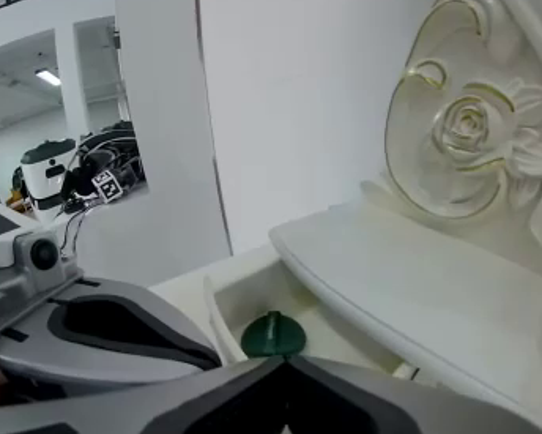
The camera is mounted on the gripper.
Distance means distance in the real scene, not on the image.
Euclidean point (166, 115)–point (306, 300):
760 millimeters
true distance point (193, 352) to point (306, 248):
120 millimeters
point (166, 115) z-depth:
737 millimeters
